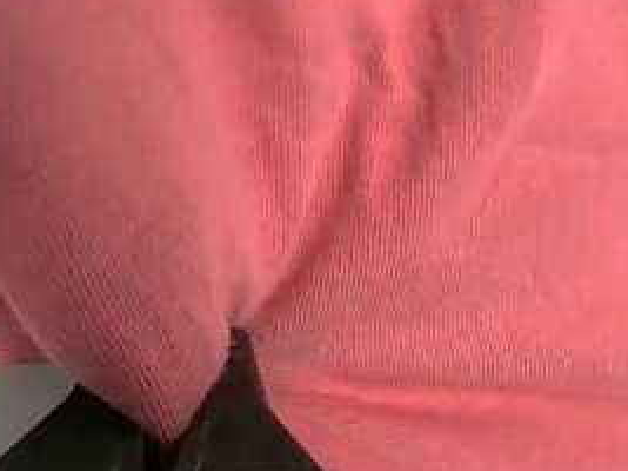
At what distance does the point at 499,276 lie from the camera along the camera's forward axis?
151mm

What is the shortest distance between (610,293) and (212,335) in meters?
0.086

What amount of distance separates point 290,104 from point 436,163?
1.18 inches

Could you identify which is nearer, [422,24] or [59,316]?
[59,316]

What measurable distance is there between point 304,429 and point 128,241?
0.060m

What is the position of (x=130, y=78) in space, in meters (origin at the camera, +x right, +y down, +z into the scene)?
(-0.019, -0.016, 0.094)

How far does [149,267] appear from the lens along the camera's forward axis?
0.317ft

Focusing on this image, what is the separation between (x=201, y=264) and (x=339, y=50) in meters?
0.035

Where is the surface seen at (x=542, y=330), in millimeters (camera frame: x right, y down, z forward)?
(38, 16, 159)

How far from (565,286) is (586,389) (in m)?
0.021

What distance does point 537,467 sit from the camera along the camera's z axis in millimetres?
165

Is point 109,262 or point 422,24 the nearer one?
point 109,262

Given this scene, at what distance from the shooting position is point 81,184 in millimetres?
91

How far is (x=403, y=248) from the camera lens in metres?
0.138

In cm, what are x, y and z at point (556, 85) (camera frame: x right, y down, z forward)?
(3.7, -2.3, 14.8)

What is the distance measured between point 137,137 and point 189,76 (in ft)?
0.033

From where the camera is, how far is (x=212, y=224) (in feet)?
0.342

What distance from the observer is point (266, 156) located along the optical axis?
11.3 cm

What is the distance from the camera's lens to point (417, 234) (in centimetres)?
13.9

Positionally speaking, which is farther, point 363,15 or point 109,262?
point 363,15

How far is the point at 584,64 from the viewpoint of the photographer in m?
0.150
